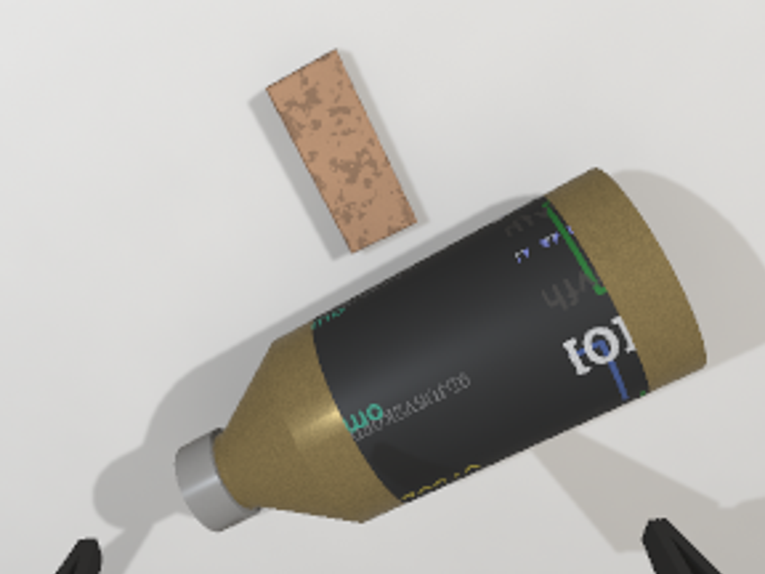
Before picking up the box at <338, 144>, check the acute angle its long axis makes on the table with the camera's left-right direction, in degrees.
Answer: 65
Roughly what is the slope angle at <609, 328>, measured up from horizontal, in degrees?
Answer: 11
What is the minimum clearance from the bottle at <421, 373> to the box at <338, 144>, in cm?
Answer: 1.2
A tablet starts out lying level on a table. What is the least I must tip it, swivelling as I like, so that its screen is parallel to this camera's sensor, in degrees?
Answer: 22
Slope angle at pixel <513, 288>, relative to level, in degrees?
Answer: 47
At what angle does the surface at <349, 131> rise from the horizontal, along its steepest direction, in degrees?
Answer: 0
